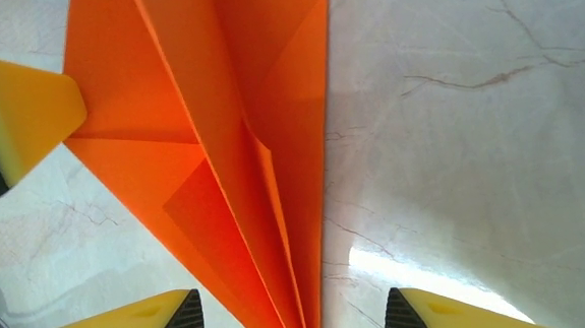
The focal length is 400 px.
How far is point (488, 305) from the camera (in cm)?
10.3
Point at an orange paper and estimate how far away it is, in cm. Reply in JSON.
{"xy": [216, 19], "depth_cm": 14.0}
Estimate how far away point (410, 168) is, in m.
0.11
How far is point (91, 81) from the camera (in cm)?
13.6
